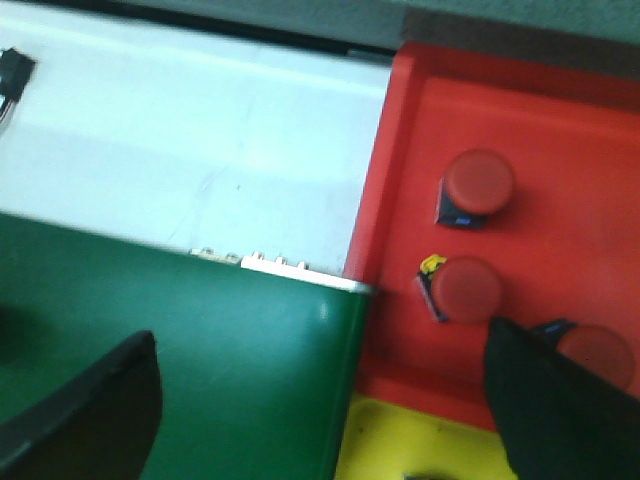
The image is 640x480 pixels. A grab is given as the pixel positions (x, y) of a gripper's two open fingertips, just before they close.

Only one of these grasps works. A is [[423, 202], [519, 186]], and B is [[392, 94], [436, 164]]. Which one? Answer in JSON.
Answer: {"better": "A", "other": "finger_hits_object"}

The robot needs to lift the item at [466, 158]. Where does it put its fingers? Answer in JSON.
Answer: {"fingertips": [[431, 161], [510, 224]]}

